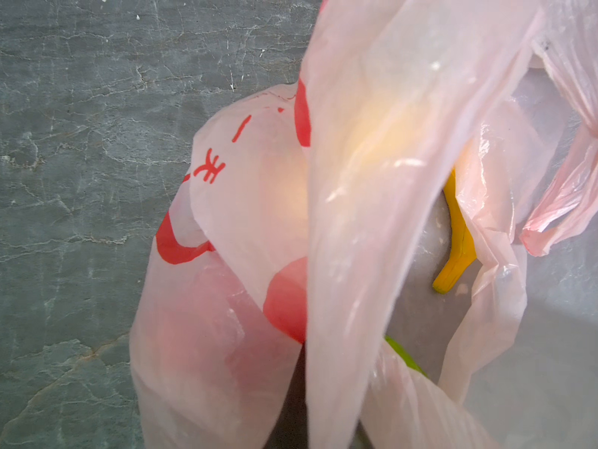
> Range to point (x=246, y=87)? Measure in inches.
around 8.6 in
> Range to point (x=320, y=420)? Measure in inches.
around 2.5 in
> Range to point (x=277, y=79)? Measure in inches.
around 8.7 in
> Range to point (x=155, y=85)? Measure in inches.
around 8.3 in
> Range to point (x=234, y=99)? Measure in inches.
around 8.4 in
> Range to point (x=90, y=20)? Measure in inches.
around 8.6 in
